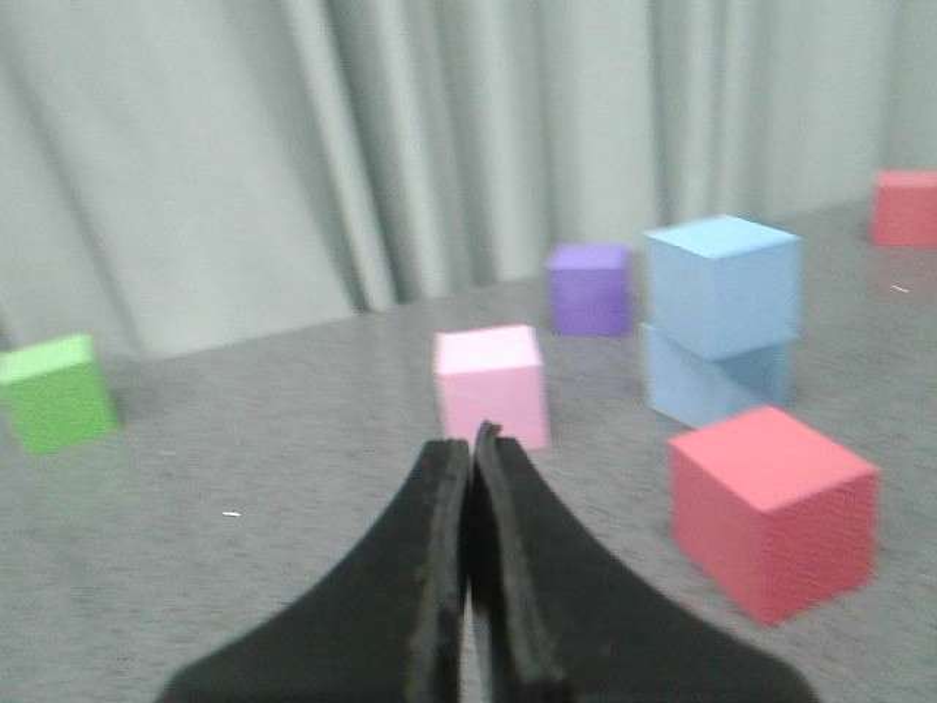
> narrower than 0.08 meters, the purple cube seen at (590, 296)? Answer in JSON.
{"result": true}
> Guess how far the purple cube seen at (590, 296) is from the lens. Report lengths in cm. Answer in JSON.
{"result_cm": 58}
